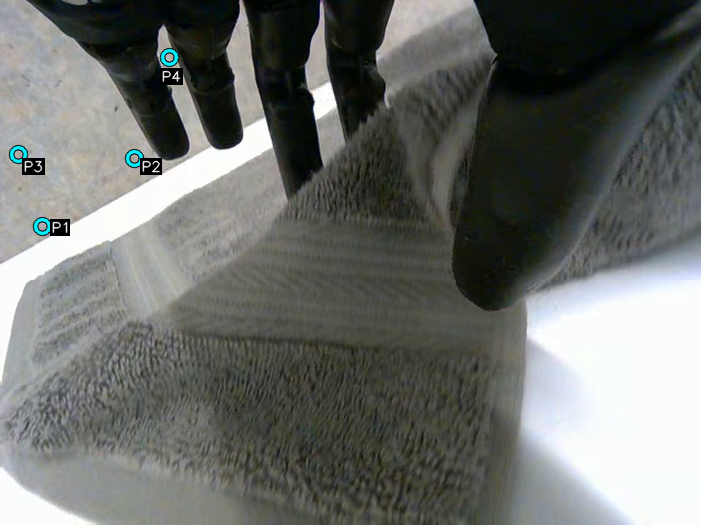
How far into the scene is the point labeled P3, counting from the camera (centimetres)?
53.1
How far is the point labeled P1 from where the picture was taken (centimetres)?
56.7
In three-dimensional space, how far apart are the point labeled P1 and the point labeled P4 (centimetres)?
28.3
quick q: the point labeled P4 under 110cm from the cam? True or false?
True
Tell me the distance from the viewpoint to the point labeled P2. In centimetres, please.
59.2
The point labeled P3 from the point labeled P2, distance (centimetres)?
13.0
